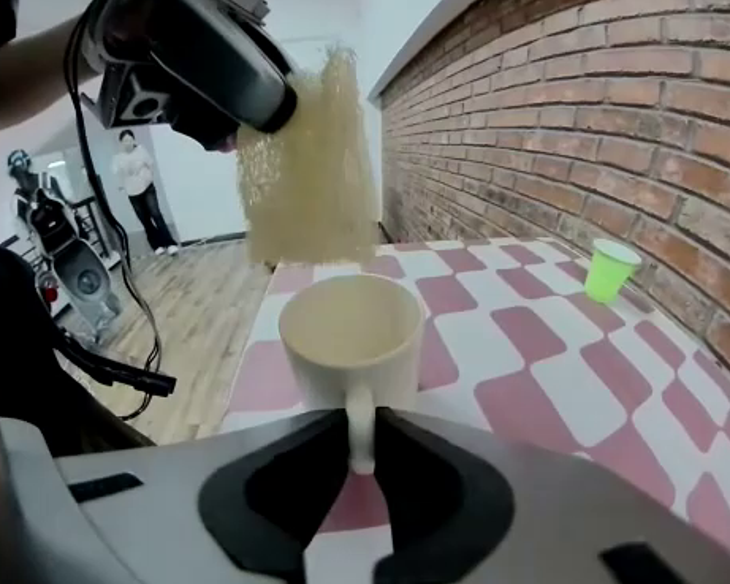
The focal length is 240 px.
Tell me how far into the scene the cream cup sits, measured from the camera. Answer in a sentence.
That's 175 millimeters.
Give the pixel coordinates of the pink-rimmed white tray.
There isn't a pink-rimmed white tray in this view.
